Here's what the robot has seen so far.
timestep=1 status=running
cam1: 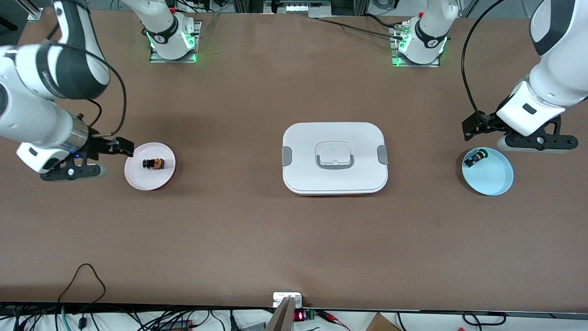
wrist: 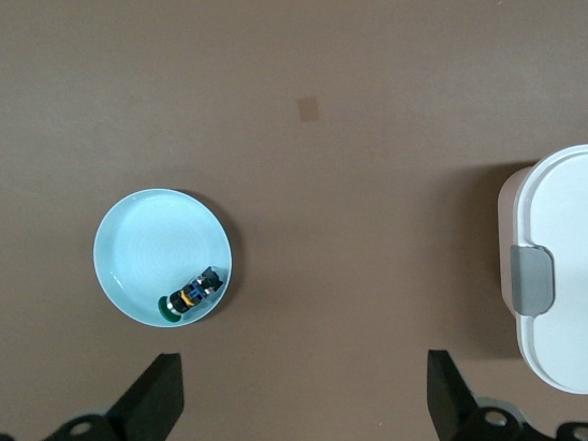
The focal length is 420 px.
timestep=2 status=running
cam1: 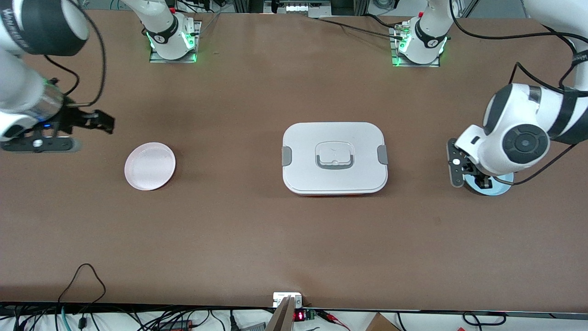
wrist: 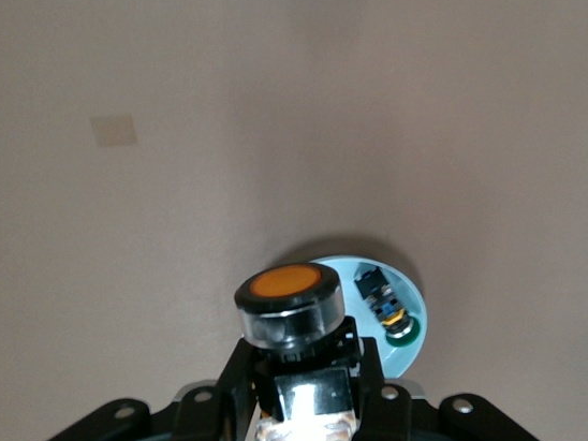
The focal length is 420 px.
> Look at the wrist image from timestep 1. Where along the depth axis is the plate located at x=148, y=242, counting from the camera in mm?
556 mm.
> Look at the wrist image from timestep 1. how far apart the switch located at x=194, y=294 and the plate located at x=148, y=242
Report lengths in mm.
102 mm.
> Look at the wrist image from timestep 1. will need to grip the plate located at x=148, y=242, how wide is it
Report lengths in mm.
186 mm.
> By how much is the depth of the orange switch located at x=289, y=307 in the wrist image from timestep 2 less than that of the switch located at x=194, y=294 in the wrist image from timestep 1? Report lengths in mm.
392 mm.
